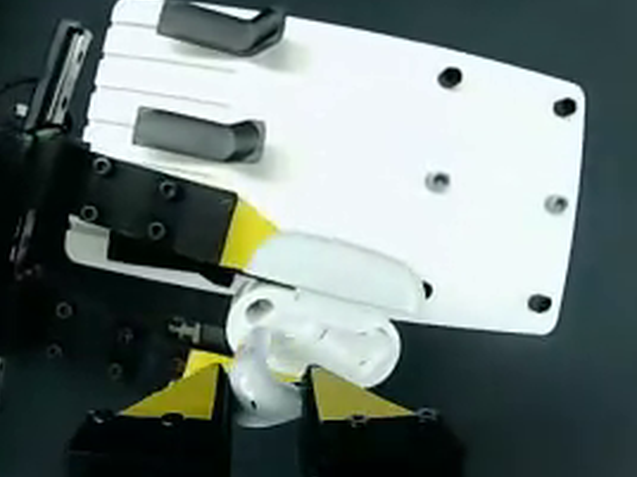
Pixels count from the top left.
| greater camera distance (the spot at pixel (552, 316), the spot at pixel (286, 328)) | The spot at pixel (552, 316) |
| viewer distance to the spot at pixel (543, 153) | 28.3 centimetres |
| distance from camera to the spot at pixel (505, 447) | 30.1 centimetres |
